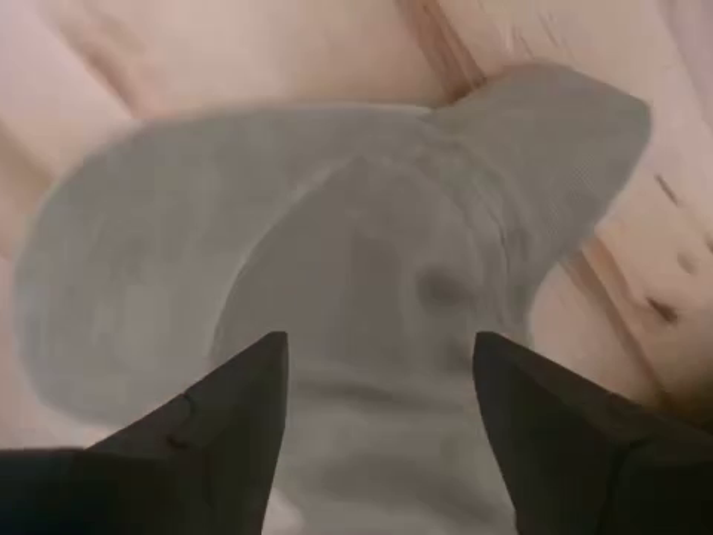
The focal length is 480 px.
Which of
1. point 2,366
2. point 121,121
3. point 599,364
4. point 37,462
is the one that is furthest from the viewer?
point 2,366

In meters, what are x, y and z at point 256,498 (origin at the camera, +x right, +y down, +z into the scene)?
(-0.017, 0.038, 0.079)

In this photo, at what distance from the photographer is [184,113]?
157 mm

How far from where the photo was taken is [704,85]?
0.458 ft

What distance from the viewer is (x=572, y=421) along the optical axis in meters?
0.07

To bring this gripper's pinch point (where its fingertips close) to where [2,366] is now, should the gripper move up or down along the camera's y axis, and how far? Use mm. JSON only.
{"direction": "down", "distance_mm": 29}

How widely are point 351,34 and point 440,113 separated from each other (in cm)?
3.5

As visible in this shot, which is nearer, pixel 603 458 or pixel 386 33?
pixel 603 458

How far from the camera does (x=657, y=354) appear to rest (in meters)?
0.19

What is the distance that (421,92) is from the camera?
0.15 metres

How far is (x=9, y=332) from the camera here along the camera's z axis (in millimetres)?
216

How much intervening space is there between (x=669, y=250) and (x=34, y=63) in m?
0.22

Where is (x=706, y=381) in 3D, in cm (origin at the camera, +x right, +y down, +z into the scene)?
(13.8, 4.5, 19.3)

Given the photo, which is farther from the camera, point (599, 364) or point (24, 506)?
point (599, 364)

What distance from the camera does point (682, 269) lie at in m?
0.17

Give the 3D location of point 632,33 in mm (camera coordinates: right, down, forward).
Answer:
(76, -65, 134)

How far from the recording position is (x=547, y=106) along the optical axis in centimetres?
13.2

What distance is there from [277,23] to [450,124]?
5.9 centimetres

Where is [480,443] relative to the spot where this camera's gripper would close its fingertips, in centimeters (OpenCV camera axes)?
(3.0, 3.4, 3.5)

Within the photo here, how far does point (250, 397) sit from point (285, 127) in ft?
0.33

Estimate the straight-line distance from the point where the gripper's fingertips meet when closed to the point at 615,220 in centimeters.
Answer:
10.2

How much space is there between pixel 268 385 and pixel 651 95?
0.14m

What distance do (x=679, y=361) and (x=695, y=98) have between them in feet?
0.33

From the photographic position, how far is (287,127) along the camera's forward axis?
0.15 metres

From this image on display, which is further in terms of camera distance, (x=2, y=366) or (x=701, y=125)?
(x=2, y=366)

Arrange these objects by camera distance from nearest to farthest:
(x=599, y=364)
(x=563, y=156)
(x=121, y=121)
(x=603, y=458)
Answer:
(x=603, y=458), (x=563, y=156), (x=121, y=121), (x=599, y=364)

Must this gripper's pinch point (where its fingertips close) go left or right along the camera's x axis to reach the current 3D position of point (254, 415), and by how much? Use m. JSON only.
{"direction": "left", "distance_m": 0.023}
